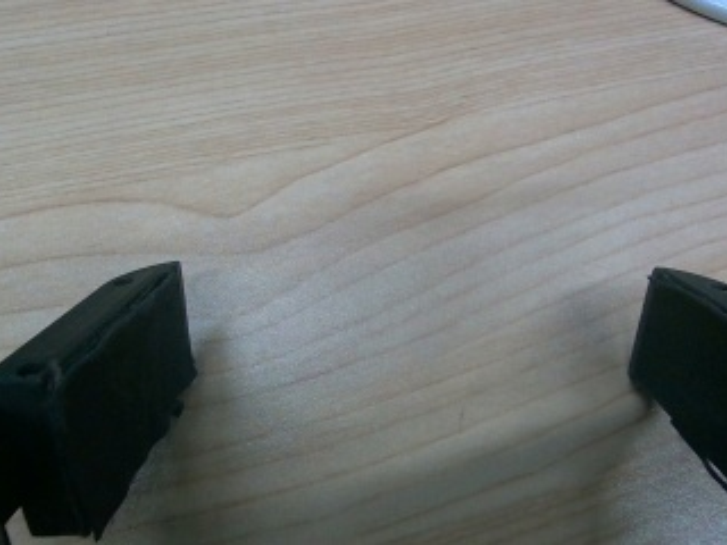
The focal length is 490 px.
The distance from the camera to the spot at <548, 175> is 12.7 centimeters.
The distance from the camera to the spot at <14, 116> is 13.4 centimeters.
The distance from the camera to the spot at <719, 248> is 11.9 centimeters.
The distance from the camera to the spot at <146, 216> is 12.1 centimeters.
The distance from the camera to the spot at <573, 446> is 10.0 centimeters.
